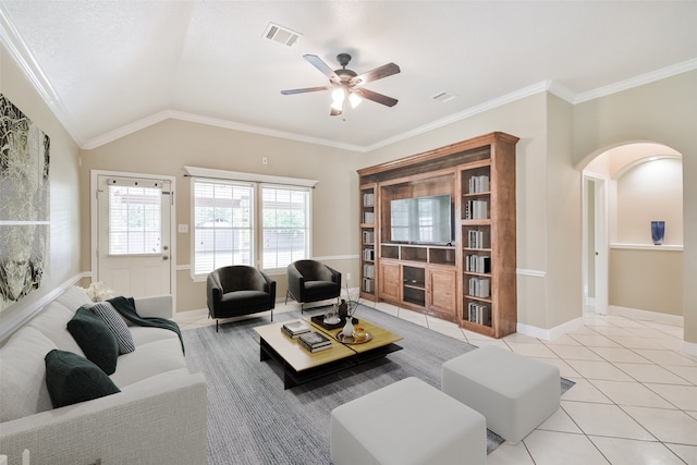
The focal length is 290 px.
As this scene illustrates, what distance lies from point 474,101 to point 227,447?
15.2 ft

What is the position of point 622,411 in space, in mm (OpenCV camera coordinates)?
(2045, 1334, 2201)

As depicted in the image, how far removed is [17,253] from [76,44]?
1485mm

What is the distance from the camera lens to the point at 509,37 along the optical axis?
8.82ft

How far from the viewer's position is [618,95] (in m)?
3.57

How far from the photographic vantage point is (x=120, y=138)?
4.06 meters

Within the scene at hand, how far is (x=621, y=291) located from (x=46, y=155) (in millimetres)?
7206

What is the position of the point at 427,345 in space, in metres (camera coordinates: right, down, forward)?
(0.92, 1.32, 3.44)

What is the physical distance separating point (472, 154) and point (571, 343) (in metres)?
2.65

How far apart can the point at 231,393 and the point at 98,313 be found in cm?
120

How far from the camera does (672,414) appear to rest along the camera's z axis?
2.16 meters

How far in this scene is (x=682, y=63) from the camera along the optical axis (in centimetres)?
310

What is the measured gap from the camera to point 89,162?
388 cm

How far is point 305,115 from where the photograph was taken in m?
4.56

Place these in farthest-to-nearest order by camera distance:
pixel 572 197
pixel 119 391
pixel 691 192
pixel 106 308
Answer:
pixel 572 197 → pixel 691 192 → pixel 106 308 → pixel 119 391

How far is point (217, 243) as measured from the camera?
15.6 ft

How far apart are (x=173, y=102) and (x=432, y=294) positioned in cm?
467

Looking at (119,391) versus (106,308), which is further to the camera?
(106,308)

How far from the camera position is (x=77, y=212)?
3652 mm

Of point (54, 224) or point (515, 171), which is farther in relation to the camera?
point (515, 171)

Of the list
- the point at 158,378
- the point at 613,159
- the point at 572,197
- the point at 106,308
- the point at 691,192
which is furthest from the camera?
the point at 613,159

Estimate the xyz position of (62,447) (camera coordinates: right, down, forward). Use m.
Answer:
(-1.11, 0.83, 1.14)
